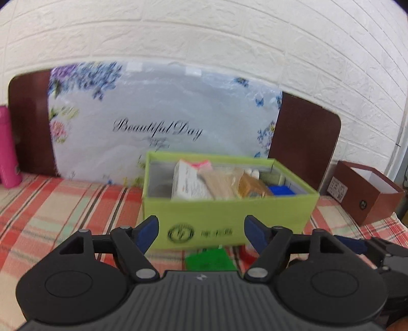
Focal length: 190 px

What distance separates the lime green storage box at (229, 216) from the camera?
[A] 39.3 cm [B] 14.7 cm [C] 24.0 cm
C
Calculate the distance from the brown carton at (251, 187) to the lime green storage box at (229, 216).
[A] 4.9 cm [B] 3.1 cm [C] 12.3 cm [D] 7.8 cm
D
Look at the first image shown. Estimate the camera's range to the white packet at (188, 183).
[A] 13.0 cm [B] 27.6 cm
B
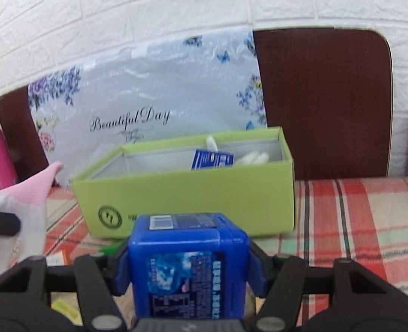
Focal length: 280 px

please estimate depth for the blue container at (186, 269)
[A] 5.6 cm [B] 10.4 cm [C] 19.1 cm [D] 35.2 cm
B
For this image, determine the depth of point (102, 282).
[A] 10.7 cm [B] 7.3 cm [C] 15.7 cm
B
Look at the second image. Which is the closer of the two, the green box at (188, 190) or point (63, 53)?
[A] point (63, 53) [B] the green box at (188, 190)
B
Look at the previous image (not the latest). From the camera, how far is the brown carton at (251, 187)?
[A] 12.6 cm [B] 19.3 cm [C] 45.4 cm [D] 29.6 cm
D
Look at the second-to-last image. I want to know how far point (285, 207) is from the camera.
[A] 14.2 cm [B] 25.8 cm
B
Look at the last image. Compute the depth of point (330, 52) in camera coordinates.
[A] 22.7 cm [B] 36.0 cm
B
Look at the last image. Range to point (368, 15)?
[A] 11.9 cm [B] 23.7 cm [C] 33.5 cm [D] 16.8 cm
C
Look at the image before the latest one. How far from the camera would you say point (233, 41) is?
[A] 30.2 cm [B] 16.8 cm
A
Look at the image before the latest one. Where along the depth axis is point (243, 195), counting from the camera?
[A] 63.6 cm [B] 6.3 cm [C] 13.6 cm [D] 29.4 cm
D
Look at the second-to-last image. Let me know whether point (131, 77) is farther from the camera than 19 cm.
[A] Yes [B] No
A
